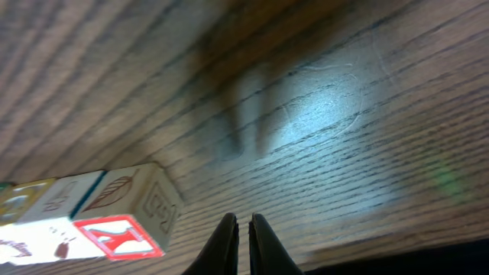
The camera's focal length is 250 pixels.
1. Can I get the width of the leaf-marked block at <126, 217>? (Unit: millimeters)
About 42 mm, judging by the image.
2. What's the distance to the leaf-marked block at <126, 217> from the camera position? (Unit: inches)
Roughly 3.7 in from the viewpoint.
